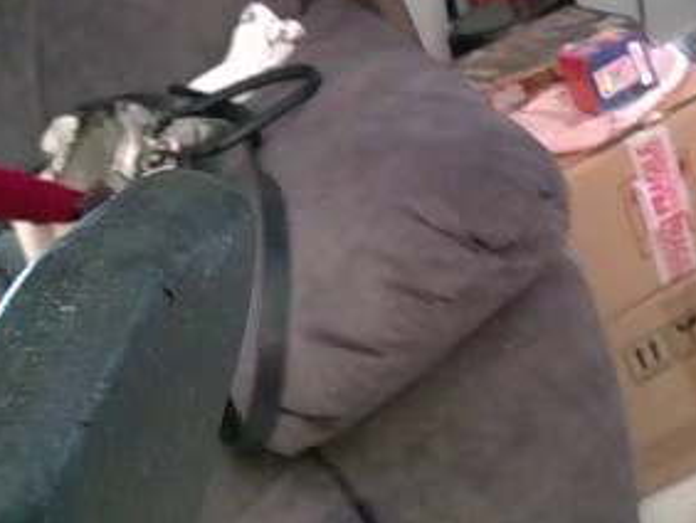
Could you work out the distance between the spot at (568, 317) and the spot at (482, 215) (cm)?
approx 13.1 cm
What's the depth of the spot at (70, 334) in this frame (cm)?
7.1 cm from the camera.
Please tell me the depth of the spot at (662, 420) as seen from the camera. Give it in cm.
Approximately 105.7 cm.
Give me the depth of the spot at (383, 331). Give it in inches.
Somewhere near 27.0 in.
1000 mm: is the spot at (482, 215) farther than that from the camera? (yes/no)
no
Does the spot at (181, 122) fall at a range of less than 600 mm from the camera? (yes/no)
no
